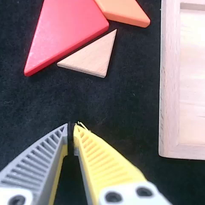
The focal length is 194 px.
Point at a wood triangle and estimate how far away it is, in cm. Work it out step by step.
Position in the image: (92, 57)
Edges: (86, 46), (104, 77)
Size in pixels = sqrt((104 - 86)**2 + (77 - 46)**2) = 36 px
Real size ~ 2.4 cm
Distance = focal length * real size / size in pixels = 194 * 2.4 / 36 = 12.9 cm
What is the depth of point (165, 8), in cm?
14.3
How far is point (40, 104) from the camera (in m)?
0.132
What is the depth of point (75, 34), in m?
0.130
